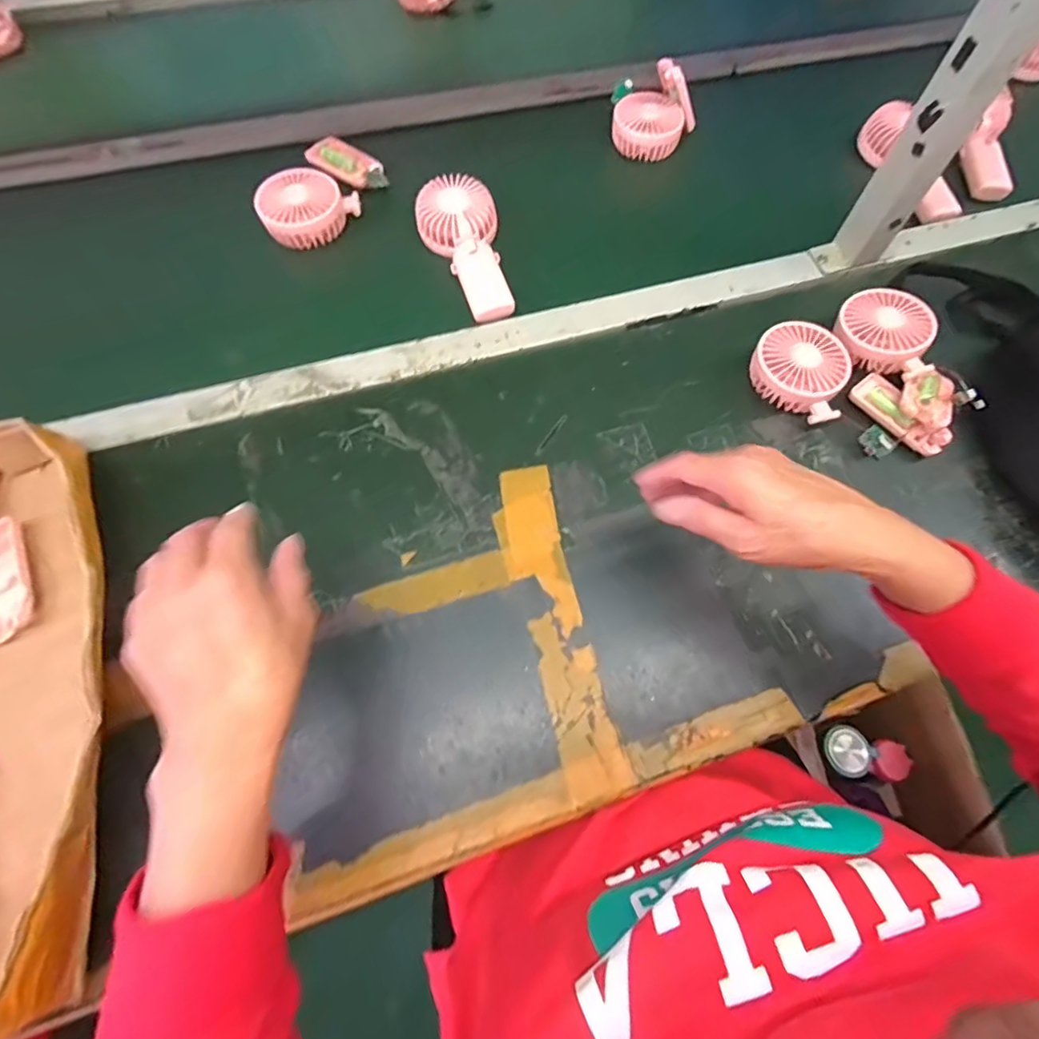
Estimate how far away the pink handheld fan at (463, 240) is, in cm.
59.9
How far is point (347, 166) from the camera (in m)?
0.65
